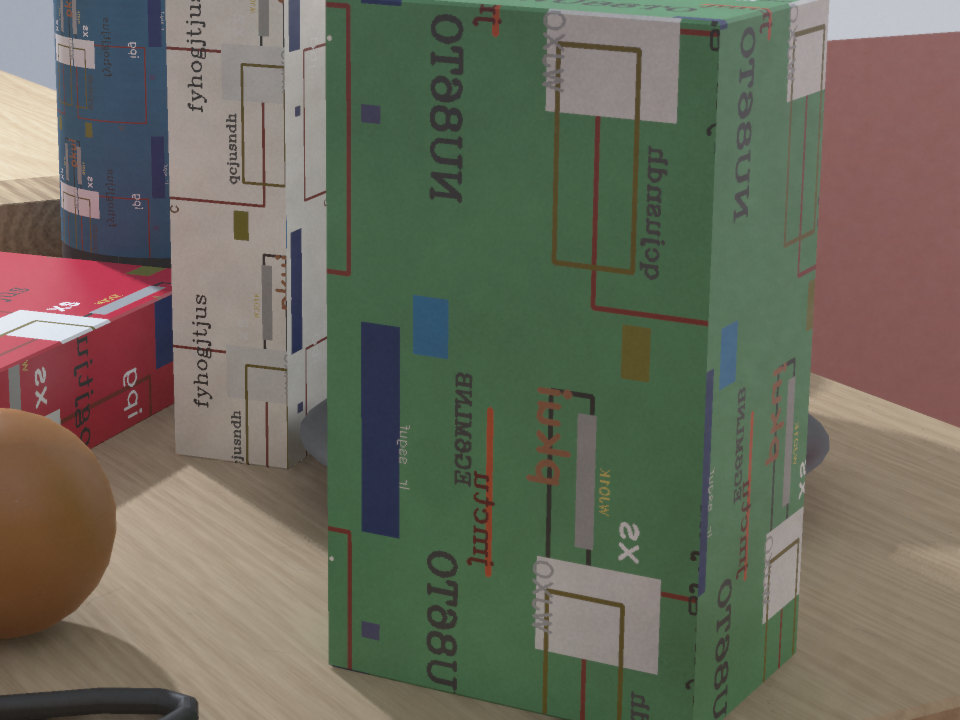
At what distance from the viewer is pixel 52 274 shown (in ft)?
2.604

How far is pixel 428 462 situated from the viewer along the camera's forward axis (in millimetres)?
537

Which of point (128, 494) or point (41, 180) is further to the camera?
point (41, 180)

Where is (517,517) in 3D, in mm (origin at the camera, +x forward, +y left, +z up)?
(529, -9, -36)

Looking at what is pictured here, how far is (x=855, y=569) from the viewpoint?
0.635m

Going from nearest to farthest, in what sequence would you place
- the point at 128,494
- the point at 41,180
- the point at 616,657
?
the point at 616,657 → the point at 128,494 → the point at 41,180

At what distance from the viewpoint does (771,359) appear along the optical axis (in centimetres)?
53.2

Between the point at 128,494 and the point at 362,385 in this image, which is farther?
the point at 128,494

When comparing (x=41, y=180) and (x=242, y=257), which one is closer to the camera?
(x=242, y=257)

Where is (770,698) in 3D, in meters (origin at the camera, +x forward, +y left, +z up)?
(0.549, -0.068, -0.080)

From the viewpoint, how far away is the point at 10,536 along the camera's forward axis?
55.0 centimetres

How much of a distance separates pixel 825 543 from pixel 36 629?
0.223 metres

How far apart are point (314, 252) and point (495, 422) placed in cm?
20.1

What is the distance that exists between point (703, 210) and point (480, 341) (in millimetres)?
64

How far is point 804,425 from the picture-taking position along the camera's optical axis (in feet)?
1.830

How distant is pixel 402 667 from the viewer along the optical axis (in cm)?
55.4

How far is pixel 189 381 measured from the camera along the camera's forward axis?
71.8cm

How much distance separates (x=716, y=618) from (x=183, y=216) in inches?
9.94

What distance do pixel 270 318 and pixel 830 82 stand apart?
17.052 ft

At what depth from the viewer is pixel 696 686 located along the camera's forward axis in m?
0.518

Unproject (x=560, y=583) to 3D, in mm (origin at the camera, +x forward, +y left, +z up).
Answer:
(527, -18, -51)

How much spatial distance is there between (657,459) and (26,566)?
0.508 ft

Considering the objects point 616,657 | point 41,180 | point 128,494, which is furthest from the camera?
point 41,180
